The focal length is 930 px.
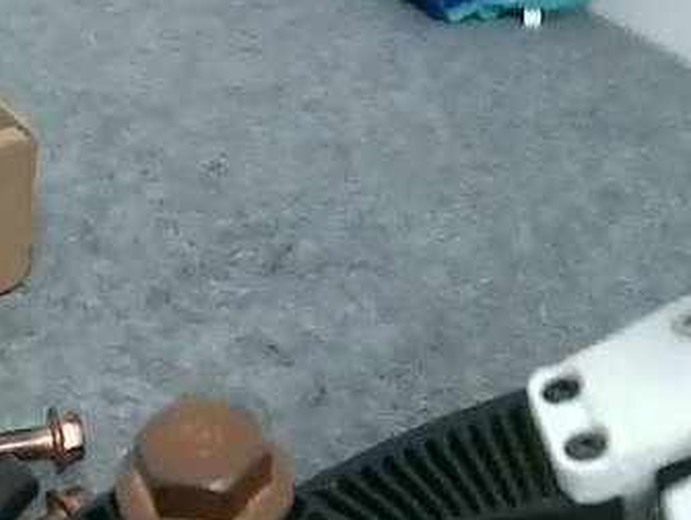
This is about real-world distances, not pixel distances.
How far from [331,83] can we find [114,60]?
0.121 meters

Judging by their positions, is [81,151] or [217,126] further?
[217,126]

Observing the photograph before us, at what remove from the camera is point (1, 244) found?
12.41 inches

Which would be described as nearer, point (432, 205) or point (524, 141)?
point (432, 205)

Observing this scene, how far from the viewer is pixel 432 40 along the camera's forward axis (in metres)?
0.619

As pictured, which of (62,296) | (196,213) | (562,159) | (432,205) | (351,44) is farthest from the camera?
(351,44)

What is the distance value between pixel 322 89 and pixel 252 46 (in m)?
0.055

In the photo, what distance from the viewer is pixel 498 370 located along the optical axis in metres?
0.379

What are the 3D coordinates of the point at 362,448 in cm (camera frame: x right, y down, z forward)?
(0.6, 6.7, 32.6)

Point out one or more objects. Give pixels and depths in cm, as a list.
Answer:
- bolt [203, 473]: 10.0 cm

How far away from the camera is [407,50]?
0.599 meters

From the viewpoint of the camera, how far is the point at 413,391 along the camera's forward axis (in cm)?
35.6

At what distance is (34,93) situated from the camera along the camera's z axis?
1.479ft

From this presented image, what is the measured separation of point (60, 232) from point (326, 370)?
12.4cm

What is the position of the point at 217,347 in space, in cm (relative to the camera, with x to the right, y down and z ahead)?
(-4.8, 3.3, 34.7)

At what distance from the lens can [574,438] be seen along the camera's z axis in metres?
0.126

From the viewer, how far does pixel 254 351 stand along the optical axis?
350mm

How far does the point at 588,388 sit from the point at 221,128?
0.365 meters
